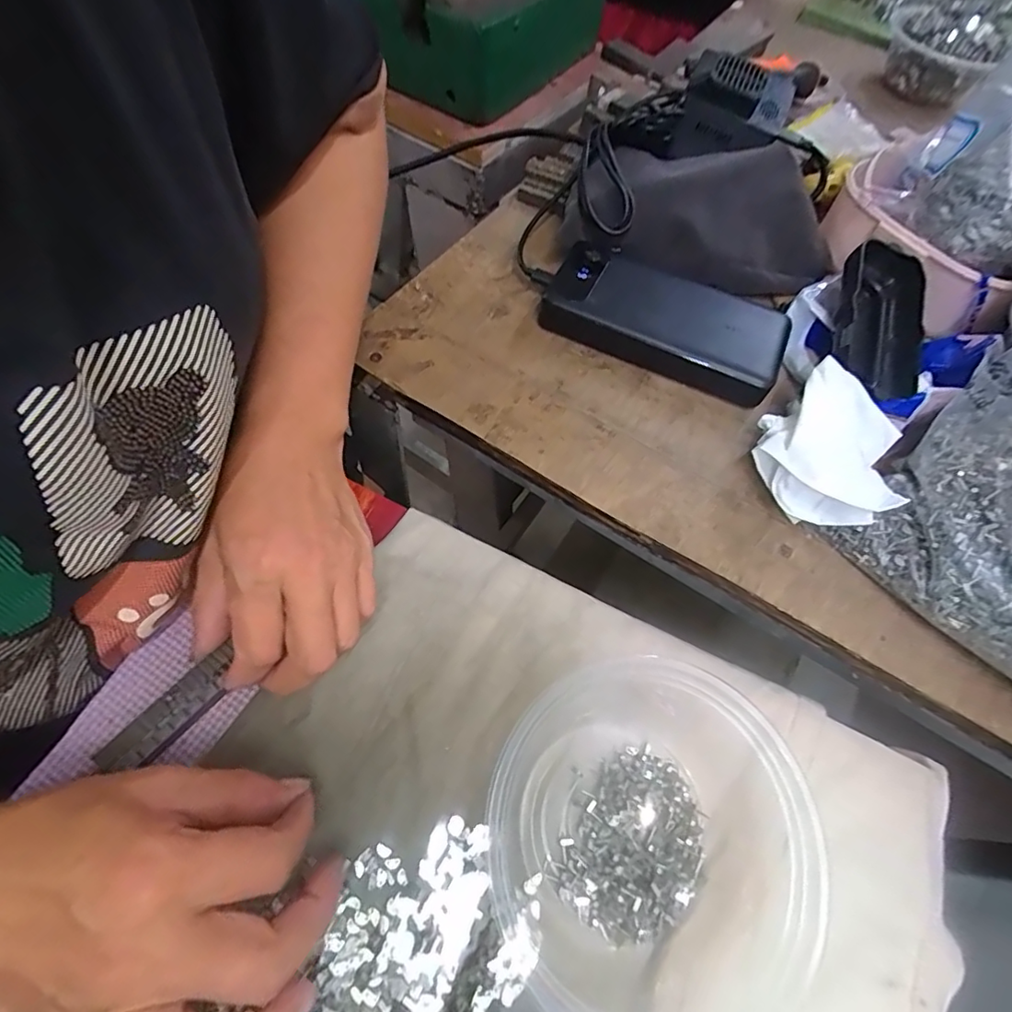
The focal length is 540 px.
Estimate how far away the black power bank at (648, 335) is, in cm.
36.1
